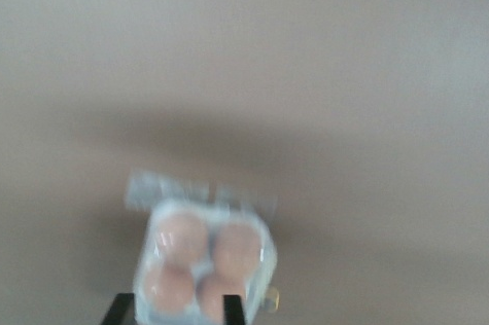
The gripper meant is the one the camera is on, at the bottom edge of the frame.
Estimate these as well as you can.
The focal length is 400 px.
Project the fingertip-to-box located at (x=202, y=271) vector onto the approach axis: how long is it? Roughly is fine. Answer in a sentence.
I'd say 166 mm.
What's the left-right separation from the fingertips to the box located at (x=202, y=271)? Roughly is fine. Tell me briefly.
Close to 9 mm to the right.
